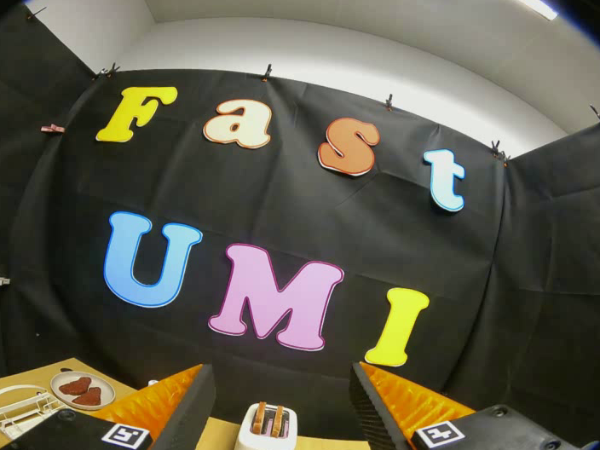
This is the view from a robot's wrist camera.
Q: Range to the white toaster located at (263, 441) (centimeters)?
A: 37.1 cm
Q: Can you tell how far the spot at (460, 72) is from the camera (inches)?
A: 50.6 in
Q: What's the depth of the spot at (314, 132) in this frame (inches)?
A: 36.4 in
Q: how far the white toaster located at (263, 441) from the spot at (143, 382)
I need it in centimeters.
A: 53.4 cm
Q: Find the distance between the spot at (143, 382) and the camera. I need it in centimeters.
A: 65.6 cm
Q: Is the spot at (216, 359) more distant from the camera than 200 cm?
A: no
